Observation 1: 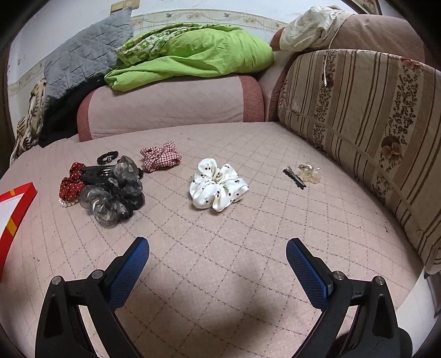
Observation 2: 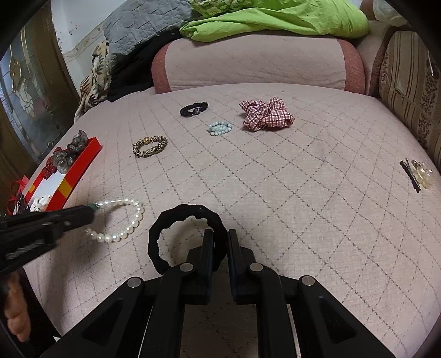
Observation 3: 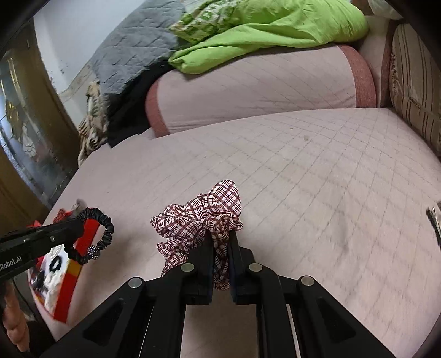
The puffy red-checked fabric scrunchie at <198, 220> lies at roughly 4.7 inches from the camera.
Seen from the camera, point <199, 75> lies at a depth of 16.7 inches.
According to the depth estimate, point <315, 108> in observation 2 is 10.6 inches from the camera.
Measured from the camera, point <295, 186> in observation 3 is 8.6 inches away.
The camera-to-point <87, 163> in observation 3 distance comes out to 26.2 inches.
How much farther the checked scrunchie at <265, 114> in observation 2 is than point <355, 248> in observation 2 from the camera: 5.0 inches.
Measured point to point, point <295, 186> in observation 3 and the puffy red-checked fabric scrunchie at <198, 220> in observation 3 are 6.2 inches apart.
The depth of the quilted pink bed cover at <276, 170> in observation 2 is 7.4 inches.
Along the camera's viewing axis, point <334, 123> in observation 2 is 9.1 inches out.
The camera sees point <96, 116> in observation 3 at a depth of 24.8 inches.
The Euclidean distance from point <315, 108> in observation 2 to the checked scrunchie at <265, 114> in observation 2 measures 5.3 inches.
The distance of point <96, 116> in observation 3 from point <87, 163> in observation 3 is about 9.6 inches.
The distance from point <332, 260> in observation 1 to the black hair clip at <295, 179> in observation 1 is 6.8 inches.
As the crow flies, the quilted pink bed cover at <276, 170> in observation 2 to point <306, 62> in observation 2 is 18.0 inches.
